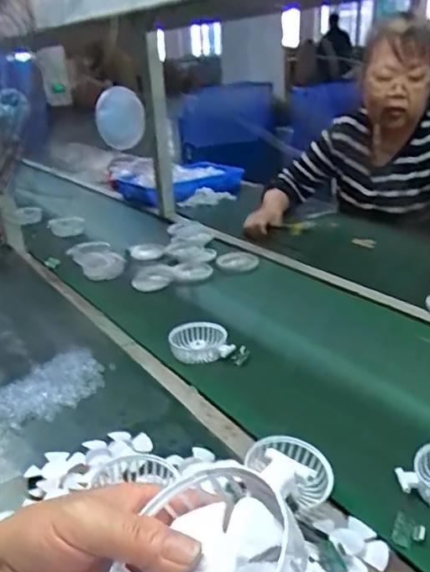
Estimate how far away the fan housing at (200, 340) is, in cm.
85.7
